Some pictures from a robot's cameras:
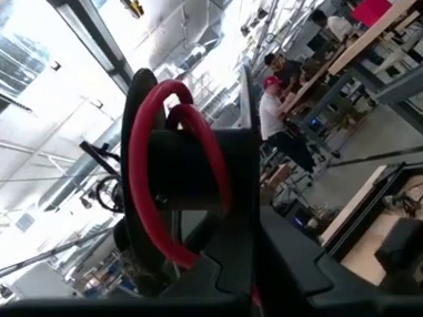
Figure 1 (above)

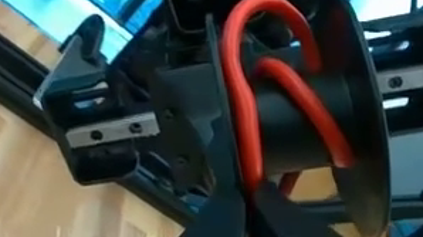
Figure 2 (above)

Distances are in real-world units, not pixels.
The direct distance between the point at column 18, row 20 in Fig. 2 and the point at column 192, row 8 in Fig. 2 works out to 1.3 feet.
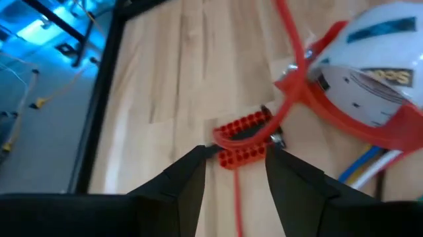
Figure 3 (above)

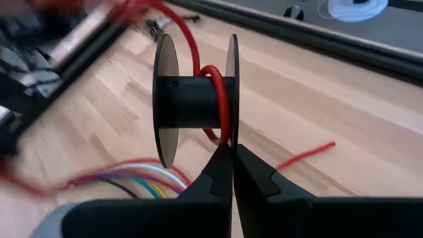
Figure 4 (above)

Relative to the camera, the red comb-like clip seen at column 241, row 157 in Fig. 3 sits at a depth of 0.7 feet.
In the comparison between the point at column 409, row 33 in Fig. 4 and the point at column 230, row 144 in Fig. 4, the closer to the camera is the point at column 230, row 144 in Fig. 4.
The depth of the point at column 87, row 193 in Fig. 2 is 1.4 feet.
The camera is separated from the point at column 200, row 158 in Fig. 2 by 0.7 feet.
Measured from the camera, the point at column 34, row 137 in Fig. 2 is 1.4 feet away.
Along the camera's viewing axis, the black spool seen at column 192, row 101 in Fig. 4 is 0.4 feet out.
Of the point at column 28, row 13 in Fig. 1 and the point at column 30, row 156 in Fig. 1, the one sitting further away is the point at column 30, row 156 in Fig. 1.
